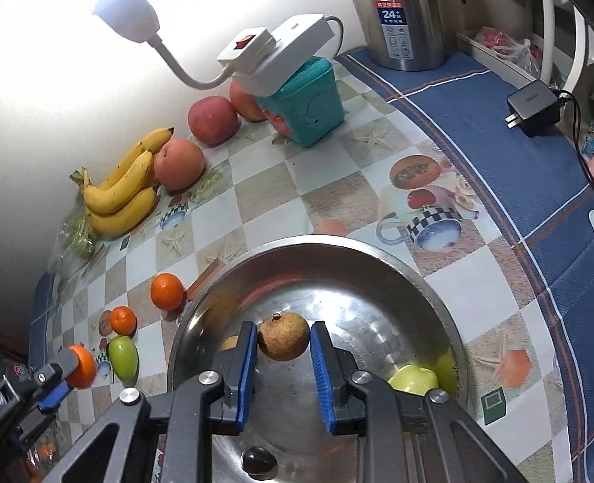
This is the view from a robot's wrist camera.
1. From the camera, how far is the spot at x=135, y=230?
35.9cm
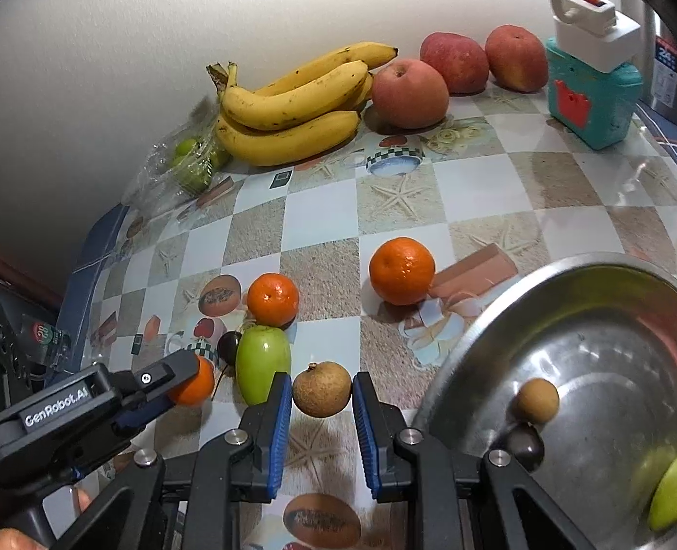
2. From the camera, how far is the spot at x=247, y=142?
29.3cm
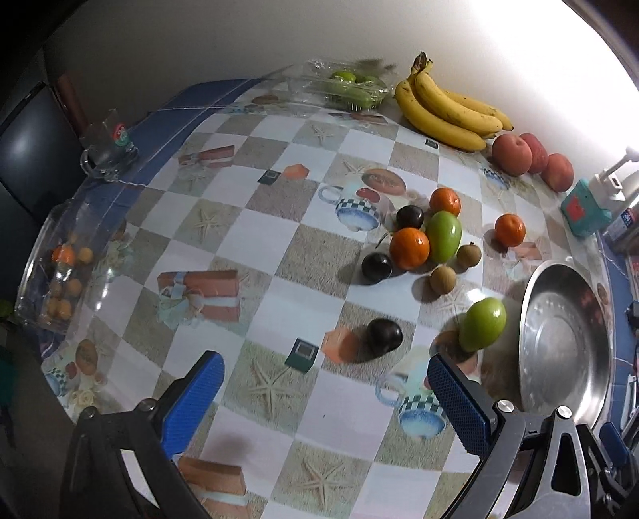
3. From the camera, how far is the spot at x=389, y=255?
22.6cm
